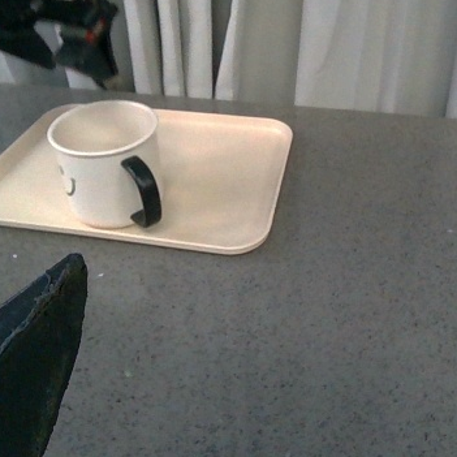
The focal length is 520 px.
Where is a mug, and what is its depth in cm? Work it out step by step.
Position in the image: (100, 198)
Edge pixels: (100, 102), (110, 227)
Size in the image = sqrt((110 - 100)**2 + (227 - 102)**2) = 125 px
Real size ~ 11.9 cm
Depth = focal length * real size / size in the image = 520 * 11.9 / 125 = 49.5 cm
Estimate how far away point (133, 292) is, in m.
0.412
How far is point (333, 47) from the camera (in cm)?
61.6
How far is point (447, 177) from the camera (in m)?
0.547
